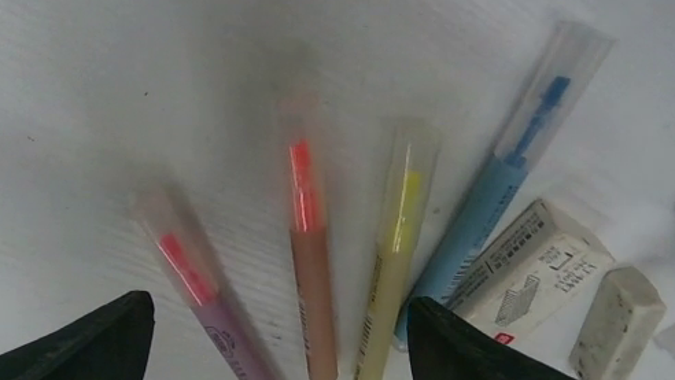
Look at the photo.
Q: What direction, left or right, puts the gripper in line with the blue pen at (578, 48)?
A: right
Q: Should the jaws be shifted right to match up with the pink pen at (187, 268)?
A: nope
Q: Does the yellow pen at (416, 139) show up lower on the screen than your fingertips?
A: nope
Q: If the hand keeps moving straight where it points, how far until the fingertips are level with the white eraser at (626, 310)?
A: approx. 1.9 centimetres
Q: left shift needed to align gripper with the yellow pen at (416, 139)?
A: nope
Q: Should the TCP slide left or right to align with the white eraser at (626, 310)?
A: right
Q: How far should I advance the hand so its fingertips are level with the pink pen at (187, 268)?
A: approx. 1.5 centimetres
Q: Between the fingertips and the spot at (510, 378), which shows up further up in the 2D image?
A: the fingertips
